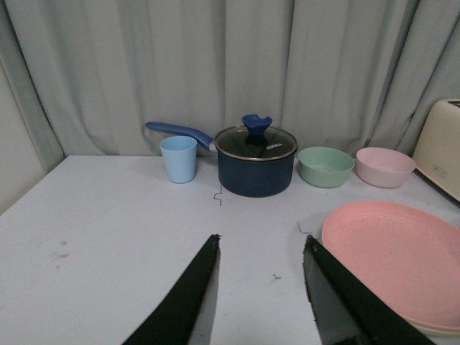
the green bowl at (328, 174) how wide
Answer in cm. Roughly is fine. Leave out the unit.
11
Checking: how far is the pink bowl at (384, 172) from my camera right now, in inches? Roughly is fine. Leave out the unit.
23
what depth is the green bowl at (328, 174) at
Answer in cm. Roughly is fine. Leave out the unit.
58
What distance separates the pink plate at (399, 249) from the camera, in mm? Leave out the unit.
440
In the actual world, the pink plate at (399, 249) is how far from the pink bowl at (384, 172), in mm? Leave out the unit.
195
